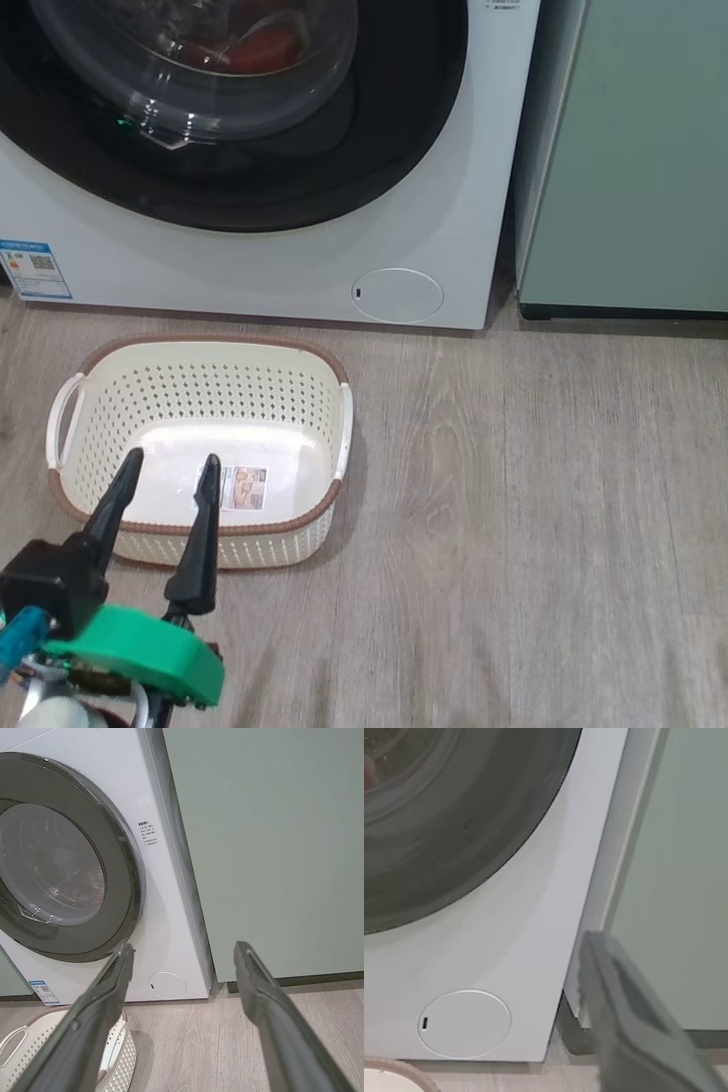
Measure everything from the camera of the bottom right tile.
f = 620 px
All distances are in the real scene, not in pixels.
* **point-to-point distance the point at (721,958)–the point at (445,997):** 34.1cm.
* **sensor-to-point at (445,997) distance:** 73.1cm.
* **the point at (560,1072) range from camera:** 85.6cm.
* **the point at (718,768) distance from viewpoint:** 64.4cm.
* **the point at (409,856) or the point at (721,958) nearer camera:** The point at (409,856).
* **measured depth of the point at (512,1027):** 77.9cm.
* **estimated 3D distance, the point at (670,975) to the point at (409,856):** 37.9cm.
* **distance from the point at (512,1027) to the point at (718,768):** 38.7cm.
